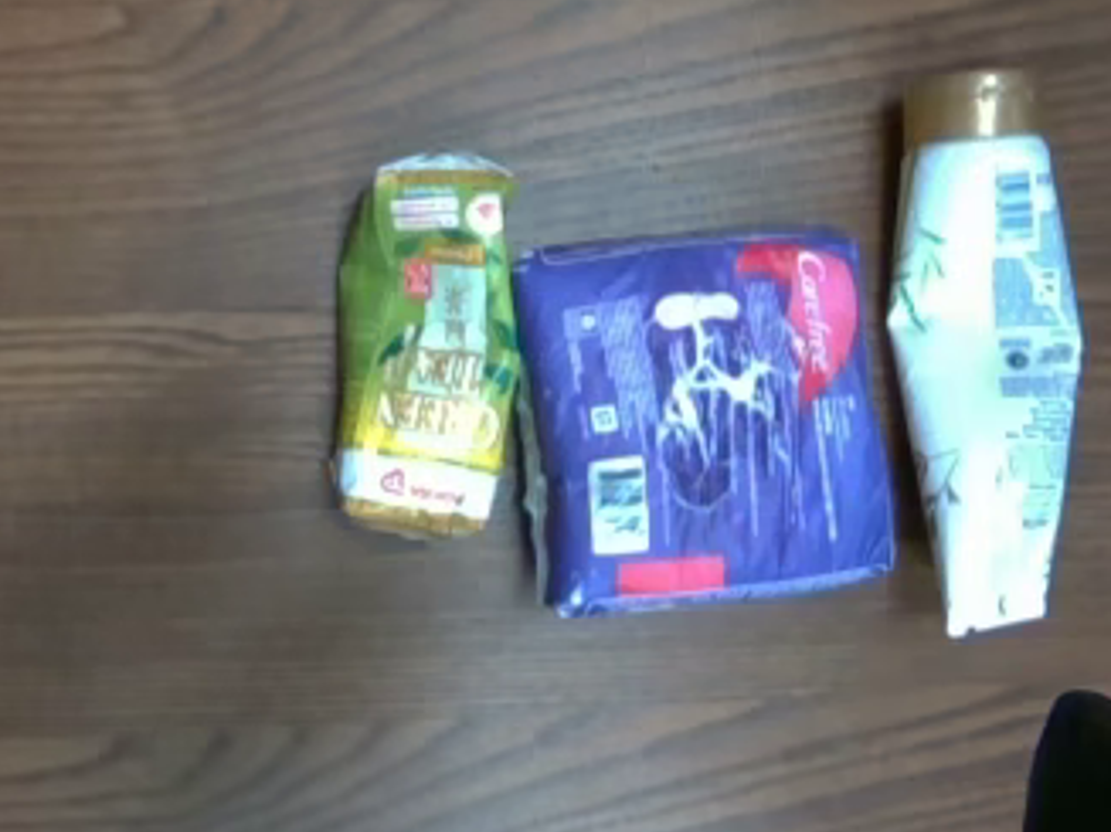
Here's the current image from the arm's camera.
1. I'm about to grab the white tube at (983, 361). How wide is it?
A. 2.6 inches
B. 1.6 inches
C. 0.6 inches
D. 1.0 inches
A.
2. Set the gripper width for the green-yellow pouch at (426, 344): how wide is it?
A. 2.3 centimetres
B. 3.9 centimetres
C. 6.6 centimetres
C.
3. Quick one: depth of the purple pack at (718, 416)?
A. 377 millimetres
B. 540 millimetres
A.
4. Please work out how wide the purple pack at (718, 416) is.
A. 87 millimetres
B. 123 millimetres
B.
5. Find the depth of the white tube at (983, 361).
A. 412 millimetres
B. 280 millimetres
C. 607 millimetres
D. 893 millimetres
A.
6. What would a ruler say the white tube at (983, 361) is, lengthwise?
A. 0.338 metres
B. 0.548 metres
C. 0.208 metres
C.
